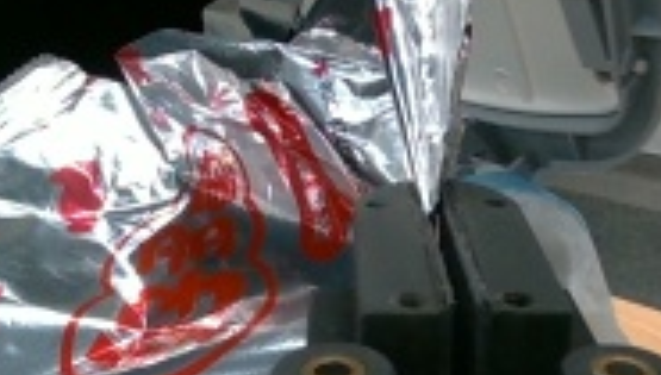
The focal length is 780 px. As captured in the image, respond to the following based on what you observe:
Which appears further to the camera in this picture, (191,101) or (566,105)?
(566,105)

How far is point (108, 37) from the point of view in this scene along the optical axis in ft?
3.817

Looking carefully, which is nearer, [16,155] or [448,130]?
[448,130]

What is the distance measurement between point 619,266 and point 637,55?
1561 mm

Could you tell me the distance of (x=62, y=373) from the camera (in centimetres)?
11.3

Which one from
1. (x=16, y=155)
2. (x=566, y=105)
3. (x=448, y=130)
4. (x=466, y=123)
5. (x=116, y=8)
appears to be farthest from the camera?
(x=116, y=8)

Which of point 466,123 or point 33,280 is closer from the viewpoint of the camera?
point 33,280

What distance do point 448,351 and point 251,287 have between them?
5.0cm

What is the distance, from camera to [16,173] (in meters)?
0.140

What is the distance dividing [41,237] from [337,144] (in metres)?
0.051

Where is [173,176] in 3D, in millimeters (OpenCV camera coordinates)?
(-26, -2, 133)

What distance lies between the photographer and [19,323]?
0.390 feet

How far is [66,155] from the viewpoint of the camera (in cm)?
14.2

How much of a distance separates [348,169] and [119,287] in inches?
1.60

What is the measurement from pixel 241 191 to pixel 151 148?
0.022 meters

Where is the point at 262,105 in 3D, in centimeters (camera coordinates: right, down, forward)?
(-1.2, -1.5, 14.0)

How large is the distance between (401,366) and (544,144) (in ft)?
0.571

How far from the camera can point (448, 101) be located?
12.3cm

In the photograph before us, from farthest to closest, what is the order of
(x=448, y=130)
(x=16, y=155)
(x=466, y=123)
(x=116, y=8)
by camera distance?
(x=116, y=8) → (x=466, y=123) → (x=16, y=155) → (x=448, y=130)

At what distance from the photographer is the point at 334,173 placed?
0.128 metres

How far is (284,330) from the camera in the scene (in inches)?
4.55

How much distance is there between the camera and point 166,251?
126 millimetres

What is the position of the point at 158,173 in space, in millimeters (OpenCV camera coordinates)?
(-29, -2, 135)
